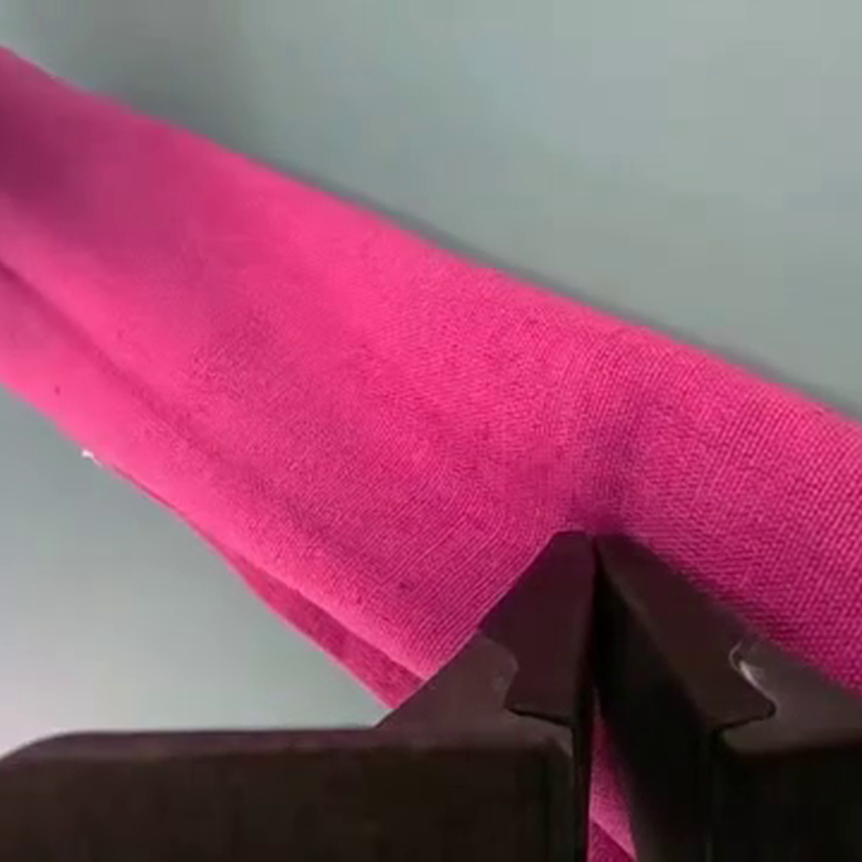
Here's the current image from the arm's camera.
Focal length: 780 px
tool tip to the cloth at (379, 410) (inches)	2
